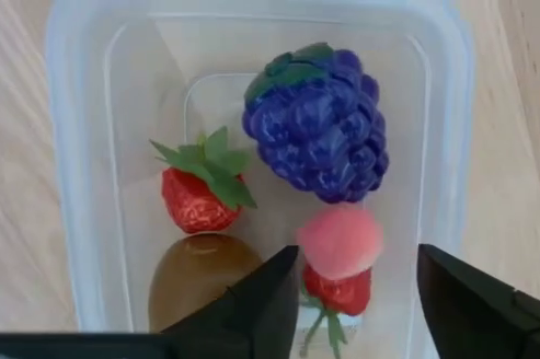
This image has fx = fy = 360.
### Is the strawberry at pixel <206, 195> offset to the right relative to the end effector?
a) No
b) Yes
a

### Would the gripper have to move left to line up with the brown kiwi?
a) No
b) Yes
b

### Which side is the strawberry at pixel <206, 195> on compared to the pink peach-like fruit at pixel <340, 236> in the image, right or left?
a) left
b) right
a

